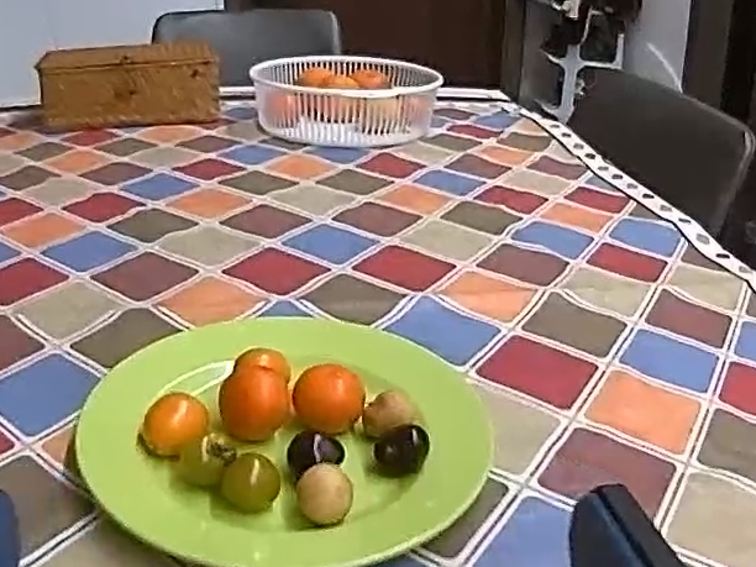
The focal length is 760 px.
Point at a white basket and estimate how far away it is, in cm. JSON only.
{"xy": [326, 116], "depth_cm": 94.2}
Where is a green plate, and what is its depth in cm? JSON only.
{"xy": [134, 484], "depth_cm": 35.9}
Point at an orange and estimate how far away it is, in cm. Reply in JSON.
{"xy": [326, 390], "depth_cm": 40.3}
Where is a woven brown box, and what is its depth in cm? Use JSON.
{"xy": [148, 83], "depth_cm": 101.2}
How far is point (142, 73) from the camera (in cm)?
100.6
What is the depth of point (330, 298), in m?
0.57
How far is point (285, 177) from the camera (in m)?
0.83
